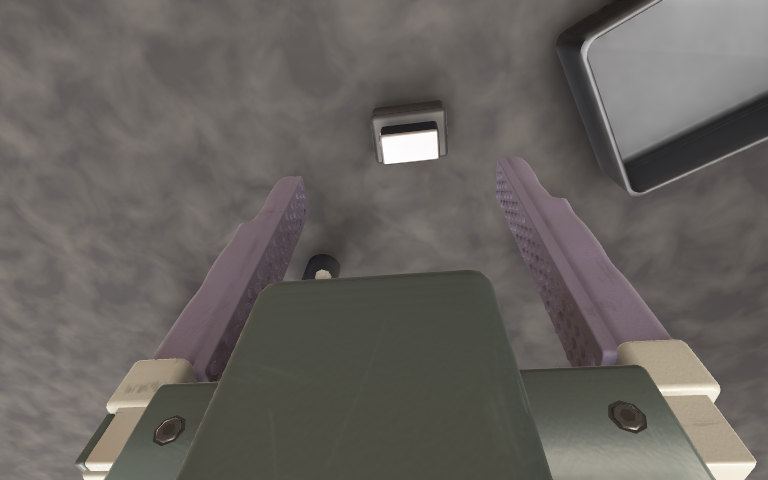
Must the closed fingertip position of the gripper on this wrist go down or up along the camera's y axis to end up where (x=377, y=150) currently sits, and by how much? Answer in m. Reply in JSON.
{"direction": "up", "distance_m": 0.049}

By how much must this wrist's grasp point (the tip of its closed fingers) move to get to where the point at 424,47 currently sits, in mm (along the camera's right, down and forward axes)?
(25, -127, 137)

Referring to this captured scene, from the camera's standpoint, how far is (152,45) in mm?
313

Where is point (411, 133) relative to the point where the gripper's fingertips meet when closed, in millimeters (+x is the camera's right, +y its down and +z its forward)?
(13, -54, 115)

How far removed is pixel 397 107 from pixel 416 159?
0.182 ft

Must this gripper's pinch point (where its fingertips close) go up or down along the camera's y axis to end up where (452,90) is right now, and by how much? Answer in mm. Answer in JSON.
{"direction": "up", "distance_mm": 99}

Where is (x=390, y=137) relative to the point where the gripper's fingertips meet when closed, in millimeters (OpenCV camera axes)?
(-2, -51, 117)

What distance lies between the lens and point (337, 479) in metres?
0.030

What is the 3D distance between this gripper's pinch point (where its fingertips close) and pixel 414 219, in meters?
0.219

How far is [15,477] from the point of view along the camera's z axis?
0.699 m

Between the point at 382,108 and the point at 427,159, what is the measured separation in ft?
0.215

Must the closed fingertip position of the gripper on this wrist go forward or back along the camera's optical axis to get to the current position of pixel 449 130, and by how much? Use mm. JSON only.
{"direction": "forward", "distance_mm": 170}

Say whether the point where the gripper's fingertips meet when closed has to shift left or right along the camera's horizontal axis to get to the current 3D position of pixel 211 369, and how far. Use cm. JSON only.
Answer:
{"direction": "left", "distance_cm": 4.4}

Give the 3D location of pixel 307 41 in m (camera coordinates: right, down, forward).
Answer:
(-0.060, -0.156, 0.306)

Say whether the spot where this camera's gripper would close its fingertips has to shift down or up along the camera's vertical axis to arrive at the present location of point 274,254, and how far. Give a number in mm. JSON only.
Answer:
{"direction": "down", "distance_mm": 28}

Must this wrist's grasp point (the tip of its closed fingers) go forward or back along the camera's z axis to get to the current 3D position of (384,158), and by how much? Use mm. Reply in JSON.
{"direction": "forward", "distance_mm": 126}

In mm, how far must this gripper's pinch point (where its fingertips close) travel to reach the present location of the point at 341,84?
191

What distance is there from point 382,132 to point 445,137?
53mm

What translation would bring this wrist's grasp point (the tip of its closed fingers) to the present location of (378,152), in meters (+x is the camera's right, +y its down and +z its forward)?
(-0.011, -0.048, 0.150)

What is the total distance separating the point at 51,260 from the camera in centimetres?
43.4
